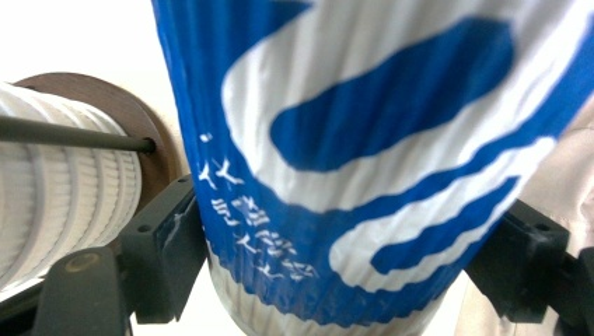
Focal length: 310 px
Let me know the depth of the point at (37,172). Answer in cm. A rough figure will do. 9 centimetres
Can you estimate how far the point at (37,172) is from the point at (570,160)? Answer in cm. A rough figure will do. 34 centimetres
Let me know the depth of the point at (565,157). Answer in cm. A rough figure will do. 25 centimetres
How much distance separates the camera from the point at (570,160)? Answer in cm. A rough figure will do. 25 centimetres
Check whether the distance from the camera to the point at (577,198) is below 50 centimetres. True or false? true
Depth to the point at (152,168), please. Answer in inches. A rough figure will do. 6 inches
